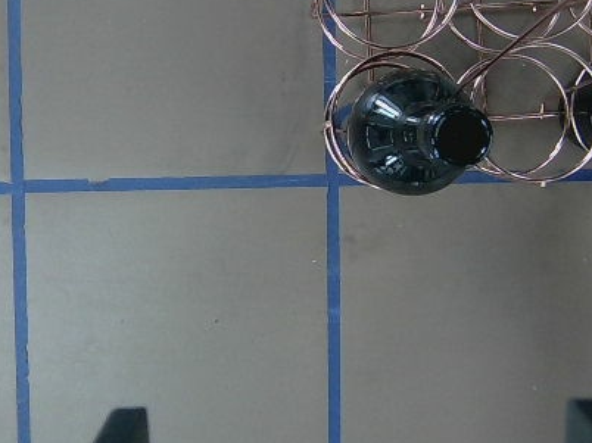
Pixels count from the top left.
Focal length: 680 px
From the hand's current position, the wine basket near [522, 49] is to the right.
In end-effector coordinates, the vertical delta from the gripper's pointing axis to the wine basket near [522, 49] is 11.5 centimeters up.
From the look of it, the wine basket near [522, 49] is 53.5 centimeters from the camera.
